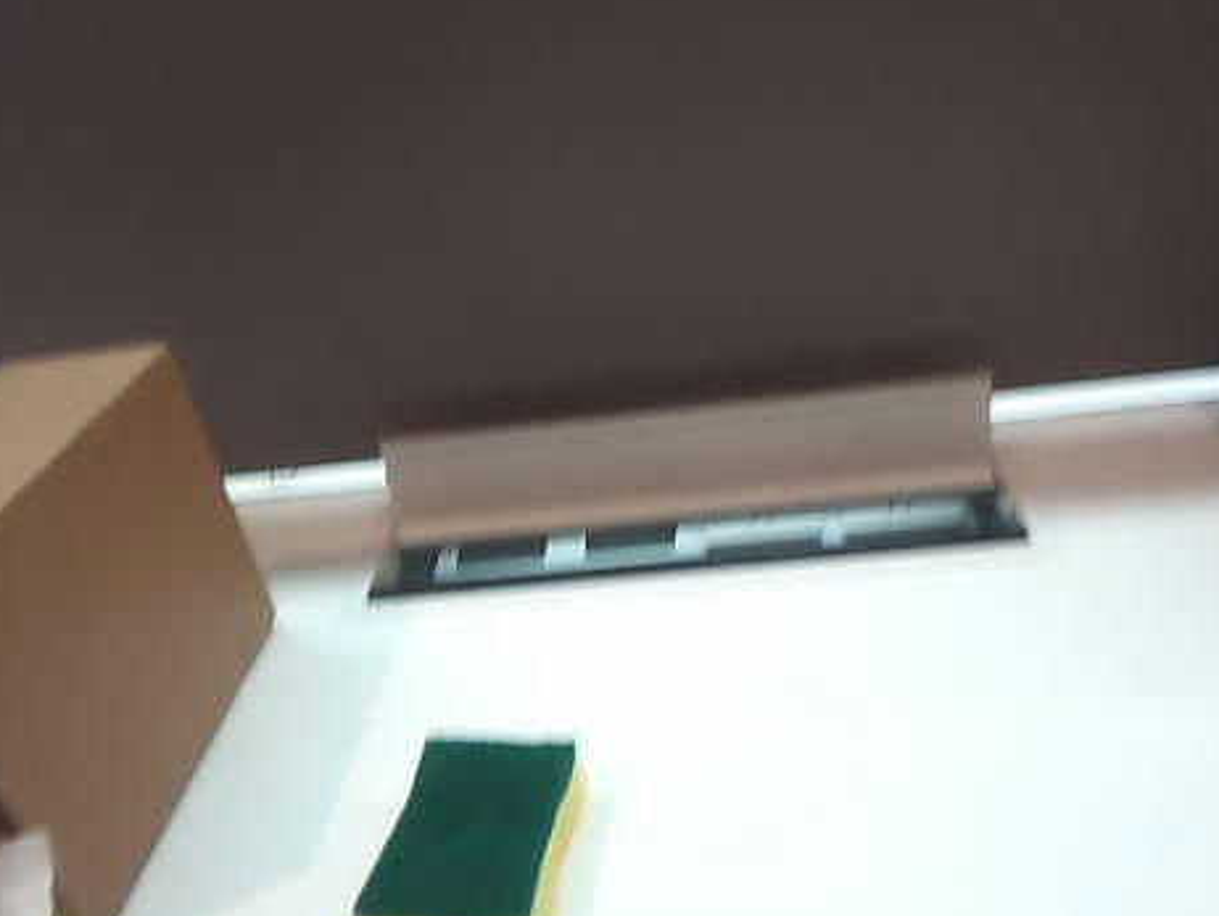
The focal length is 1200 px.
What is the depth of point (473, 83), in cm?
66.0
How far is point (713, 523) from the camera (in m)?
0.72
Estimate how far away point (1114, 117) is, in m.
0.66
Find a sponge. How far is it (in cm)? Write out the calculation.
Position in the image: (473, 853)
Endpoints: (392, 834), (560, 878)
Size in the image = √((560 − 392)² + (878 − 834)²) = 174 px
True size ≈ 7.1 cm
Depth = focal length × true size / size in the image = 1200 × 7.1 / 174 = 49.0 cm
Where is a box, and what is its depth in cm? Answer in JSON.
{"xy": [6, 621], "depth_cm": 45.6}
